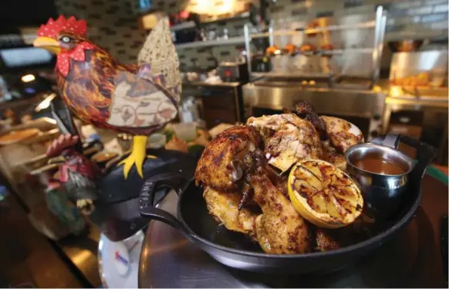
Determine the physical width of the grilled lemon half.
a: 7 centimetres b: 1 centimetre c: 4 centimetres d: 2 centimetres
a
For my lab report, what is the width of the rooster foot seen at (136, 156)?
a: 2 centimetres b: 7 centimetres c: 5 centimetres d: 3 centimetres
c
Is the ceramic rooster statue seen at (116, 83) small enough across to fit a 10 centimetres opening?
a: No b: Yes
a
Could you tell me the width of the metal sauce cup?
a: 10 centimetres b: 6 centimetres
b
